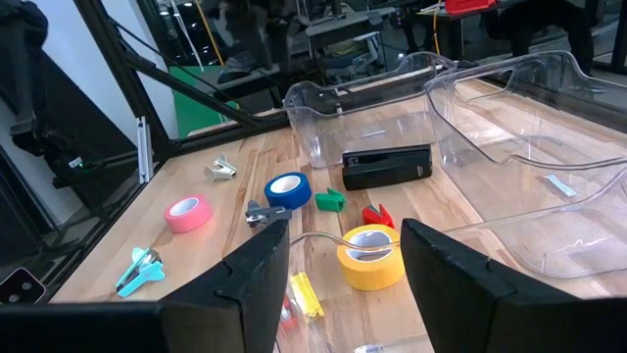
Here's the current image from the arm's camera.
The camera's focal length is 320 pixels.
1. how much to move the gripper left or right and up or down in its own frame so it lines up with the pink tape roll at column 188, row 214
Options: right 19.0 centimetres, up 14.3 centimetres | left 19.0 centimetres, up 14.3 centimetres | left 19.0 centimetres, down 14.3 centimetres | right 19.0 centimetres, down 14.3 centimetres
left 19.0 centimetres, down 14.3 centimetres
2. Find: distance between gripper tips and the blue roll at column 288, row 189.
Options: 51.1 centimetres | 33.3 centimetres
33.3 centimetres
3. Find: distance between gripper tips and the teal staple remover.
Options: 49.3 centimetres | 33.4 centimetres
33.4 centimetres
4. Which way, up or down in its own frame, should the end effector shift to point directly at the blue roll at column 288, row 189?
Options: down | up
down
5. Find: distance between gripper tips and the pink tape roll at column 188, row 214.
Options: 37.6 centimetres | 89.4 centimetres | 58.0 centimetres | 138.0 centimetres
37.6 centimetres
